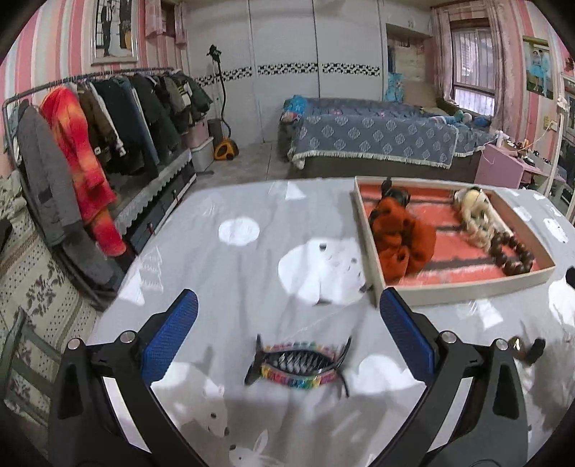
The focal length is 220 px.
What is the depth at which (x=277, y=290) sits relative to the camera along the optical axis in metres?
0.226

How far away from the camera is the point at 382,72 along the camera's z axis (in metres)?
2.555

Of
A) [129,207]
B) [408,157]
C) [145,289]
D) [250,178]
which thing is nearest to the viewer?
[145,289]

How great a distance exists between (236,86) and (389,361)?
3.514m

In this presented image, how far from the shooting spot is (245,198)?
0.383 metres

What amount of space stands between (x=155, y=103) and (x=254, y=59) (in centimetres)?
208.8

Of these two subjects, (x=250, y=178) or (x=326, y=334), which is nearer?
(x=326, y=334)

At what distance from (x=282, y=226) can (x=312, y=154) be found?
1195 millimetres

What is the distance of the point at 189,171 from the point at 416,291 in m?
2.479

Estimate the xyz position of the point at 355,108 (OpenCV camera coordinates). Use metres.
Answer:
(0.941, -1.661, 2.642)

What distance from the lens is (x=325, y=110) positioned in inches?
96.87

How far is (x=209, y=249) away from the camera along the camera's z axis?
0.279 meters

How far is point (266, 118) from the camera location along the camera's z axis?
10.064 feet

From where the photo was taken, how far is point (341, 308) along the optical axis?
0.667ft

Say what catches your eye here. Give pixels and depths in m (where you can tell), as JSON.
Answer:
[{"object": "table", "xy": [234, 273], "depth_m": 0.247}, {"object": "clothes rack", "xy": [90, 144]}, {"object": "blue cover", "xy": [374, 140], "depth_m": 1.352}, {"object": "orange scrunchie", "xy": [403, 241], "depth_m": 0.228}, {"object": "brown bead bracelet", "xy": [514, 252]}, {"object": "cream scrunchie", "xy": [474, 216], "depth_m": 0.255}]

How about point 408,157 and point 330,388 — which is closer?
point 330,388

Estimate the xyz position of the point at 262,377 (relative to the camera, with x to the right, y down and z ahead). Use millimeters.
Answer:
(-20, 121, 151)

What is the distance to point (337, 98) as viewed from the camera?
278.5cm
